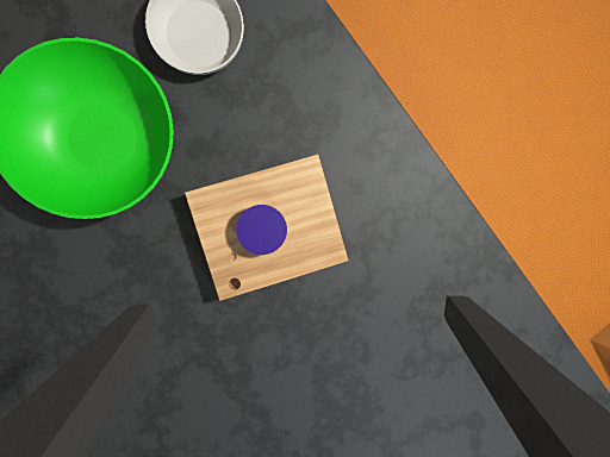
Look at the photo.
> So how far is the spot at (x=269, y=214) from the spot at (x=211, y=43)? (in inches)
7.8
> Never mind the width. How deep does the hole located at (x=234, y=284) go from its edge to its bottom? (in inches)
0.7
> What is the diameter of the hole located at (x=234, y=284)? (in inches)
0.5
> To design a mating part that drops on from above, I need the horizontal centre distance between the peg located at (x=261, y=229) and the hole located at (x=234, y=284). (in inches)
2.6
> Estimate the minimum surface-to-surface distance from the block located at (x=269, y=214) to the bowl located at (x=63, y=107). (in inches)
1.1
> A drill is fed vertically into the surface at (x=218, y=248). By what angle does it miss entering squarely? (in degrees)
0
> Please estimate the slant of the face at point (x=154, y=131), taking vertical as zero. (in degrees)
48
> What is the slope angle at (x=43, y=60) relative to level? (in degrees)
64
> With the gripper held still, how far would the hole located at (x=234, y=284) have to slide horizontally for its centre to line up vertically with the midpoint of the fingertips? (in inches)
2.9
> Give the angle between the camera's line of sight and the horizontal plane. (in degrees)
83
